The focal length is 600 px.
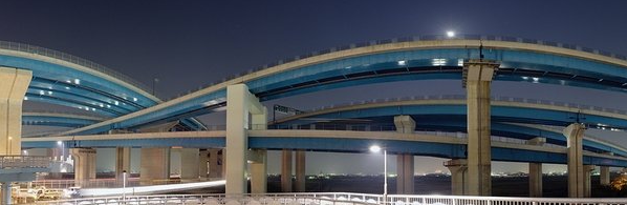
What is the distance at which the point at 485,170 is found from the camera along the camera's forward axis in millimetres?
45636

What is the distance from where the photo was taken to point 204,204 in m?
34.2

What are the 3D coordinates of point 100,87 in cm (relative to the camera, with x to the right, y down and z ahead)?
(-2290, -158, 6485)

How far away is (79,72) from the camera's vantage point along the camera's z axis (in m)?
58.4

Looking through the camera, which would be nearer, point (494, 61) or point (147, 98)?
point (494, 61)

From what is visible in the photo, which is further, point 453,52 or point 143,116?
point 143,116

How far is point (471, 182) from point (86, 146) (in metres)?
50.8

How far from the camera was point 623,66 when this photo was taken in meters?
50.2

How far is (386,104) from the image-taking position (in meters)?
76.0

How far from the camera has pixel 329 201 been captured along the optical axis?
25991mm

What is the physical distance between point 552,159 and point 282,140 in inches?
1239

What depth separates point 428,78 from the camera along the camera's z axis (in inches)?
2193

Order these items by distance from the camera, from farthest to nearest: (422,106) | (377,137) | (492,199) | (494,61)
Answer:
(422,106)
(377,137)
(494,61)
(492,199)

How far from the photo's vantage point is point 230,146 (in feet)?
179

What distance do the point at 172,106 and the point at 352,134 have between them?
23603 millimetres

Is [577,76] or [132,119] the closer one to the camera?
[577,76]

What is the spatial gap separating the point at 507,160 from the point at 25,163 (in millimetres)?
44970

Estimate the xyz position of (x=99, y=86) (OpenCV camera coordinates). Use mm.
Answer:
(-22677, -1668, 63903)

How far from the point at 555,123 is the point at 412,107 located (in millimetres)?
20291

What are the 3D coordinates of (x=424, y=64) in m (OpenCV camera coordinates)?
(9.29, -3.17, 49.63)

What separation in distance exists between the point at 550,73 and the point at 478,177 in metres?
12.9

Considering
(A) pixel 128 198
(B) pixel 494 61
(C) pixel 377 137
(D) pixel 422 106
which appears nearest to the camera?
(A) pixel 128 198

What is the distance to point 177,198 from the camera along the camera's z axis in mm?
36334
